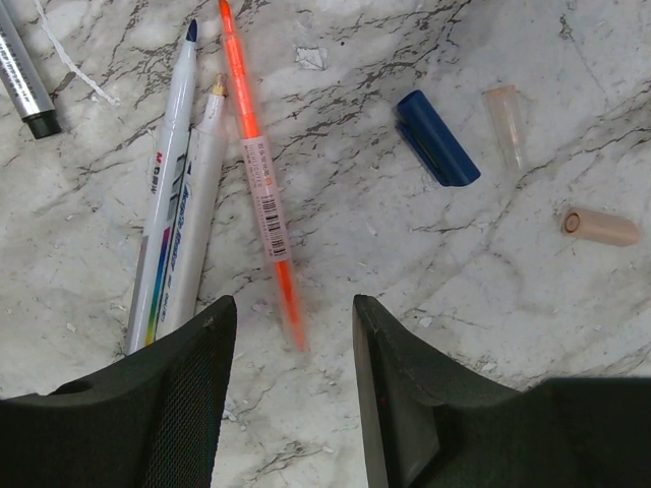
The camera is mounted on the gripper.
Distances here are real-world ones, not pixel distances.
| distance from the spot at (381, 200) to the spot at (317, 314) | 5.7 cm |
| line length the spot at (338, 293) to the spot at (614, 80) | 14.3 cm |
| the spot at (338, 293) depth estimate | 19.2 cm |
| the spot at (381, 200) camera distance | 18.2 cm |
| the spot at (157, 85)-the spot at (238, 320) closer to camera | the spot at (157, 85) |
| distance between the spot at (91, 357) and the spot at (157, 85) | 11.5 cm |
